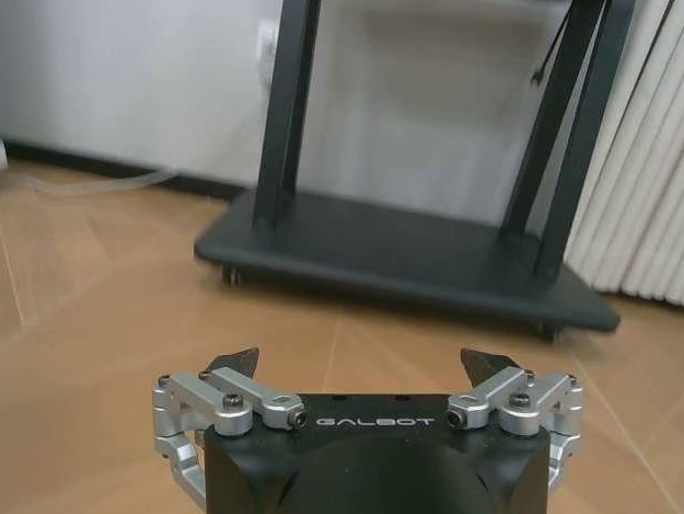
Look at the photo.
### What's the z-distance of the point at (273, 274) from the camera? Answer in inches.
26.3

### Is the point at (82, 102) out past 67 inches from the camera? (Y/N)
N

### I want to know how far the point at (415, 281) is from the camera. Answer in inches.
26.7

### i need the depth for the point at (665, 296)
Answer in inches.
37.0

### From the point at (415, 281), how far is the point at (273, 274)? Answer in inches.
8.8

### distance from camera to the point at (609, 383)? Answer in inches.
26.1

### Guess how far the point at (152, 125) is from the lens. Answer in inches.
42.3

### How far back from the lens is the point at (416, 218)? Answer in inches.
39.0

